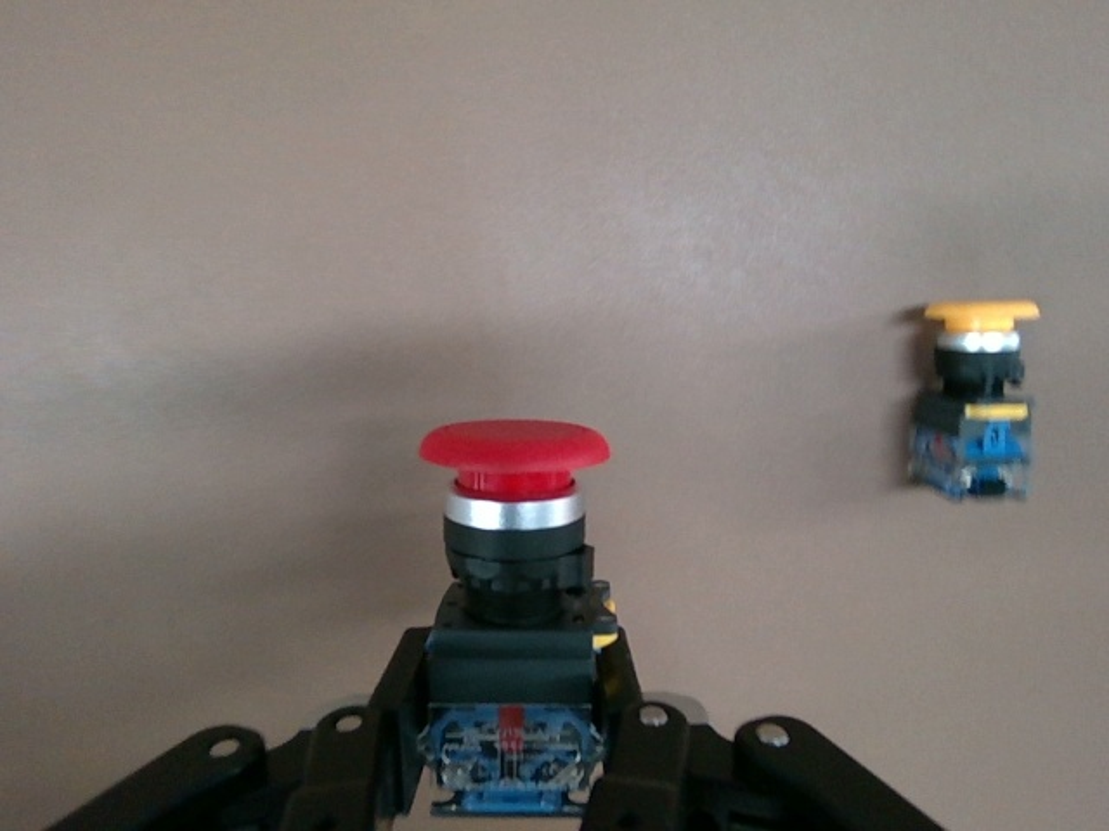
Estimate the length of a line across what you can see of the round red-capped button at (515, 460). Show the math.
Real size: about 3.5 cm
Edges: (428, 460), (603, 460)
Size in pixels = 603 - 428 = 175 px
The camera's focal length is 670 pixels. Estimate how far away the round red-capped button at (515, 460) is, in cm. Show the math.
Depth = focal length * real size / size in pixels = 670 * 3.5 / 175 = 13.4 cm
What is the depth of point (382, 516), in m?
0.292
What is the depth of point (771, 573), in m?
0.299
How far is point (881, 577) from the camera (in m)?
0.300
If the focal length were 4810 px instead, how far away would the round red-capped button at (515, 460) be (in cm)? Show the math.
Depth = focal length * real size / size in pixels = 4810 * 3.5 / 175 = 96.2 cm
